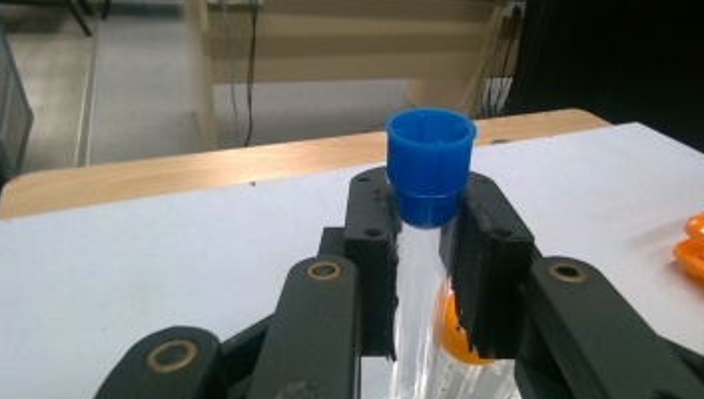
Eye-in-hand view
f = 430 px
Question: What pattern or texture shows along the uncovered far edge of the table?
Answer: Light wood grain

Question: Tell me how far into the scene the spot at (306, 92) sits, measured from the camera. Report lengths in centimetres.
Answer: 241.7

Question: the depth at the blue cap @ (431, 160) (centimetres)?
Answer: 9.0

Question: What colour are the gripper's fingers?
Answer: Black

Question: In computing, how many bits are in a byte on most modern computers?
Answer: Eight

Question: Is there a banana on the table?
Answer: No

